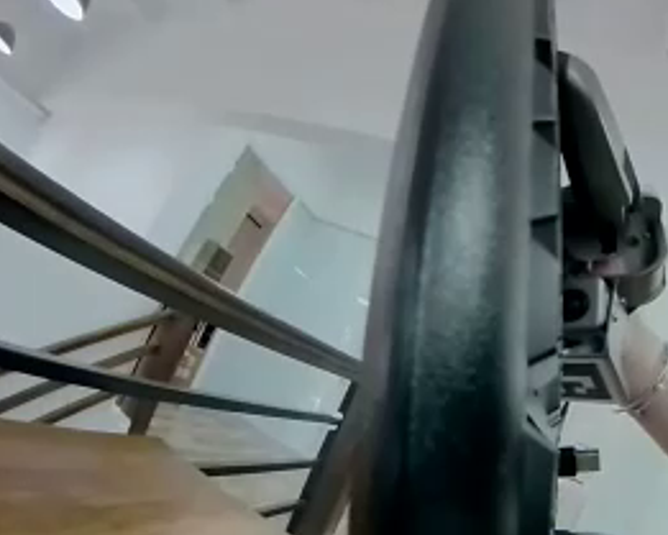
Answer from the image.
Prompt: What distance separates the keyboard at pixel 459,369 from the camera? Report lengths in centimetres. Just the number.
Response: 6.2

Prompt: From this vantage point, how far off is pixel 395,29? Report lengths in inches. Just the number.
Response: 104.5

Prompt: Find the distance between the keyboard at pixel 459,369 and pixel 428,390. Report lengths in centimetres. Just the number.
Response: 0.6

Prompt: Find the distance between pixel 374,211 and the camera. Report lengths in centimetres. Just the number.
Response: 407.2

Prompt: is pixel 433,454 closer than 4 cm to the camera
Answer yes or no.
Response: No

